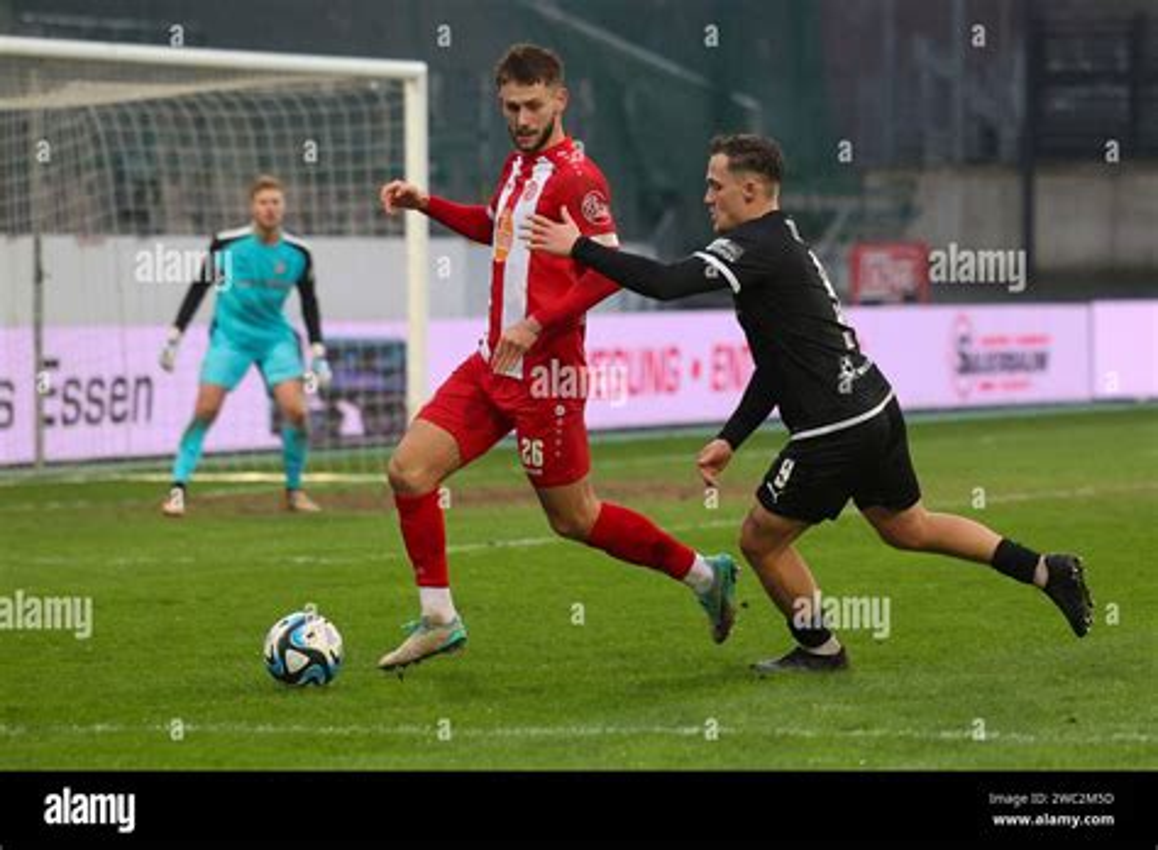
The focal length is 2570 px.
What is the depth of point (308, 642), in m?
9.812
